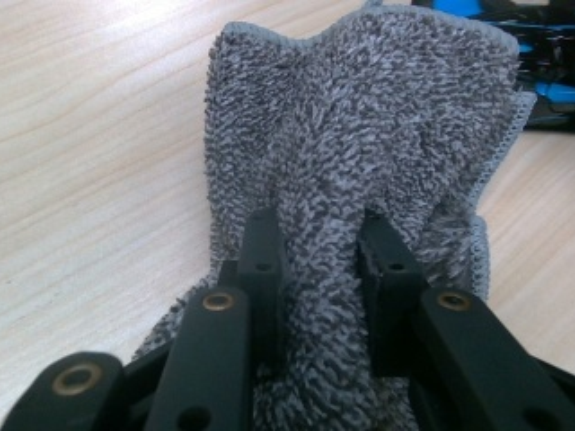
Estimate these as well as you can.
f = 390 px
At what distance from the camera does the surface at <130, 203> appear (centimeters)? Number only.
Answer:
15.4
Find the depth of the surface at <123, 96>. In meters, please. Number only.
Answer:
0.172
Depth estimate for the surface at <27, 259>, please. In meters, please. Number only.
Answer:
0.140
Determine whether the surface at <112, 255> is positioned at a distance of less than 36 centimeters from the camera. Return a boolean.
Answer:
true
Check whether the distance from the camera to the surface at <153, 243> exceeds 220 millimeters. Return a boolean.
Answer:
false
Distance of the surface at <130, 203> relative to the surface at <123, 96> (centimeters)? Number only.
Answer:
5.3
